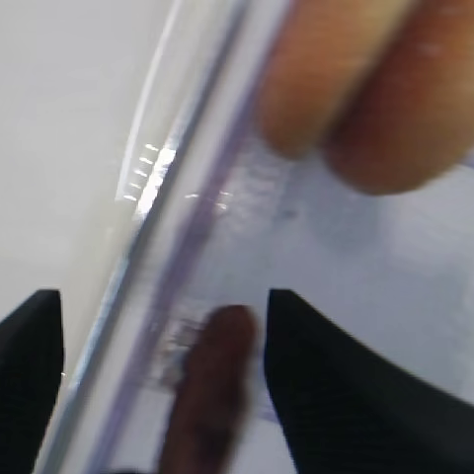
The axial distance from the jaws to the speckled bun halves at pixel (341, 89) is 1.4 cm.
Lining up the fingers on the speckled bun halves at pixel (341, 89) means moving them 4.0 cm to the right and 6.2 cm up.
